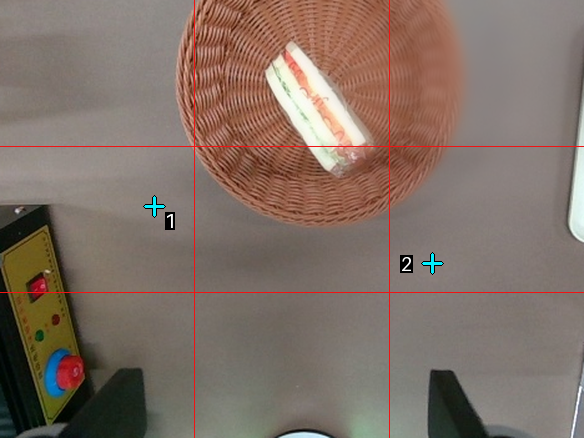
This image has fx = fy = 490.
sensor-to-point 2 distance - 23.9 inches
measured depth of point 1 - 24.1 inches
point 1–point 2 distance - 14.1 inches
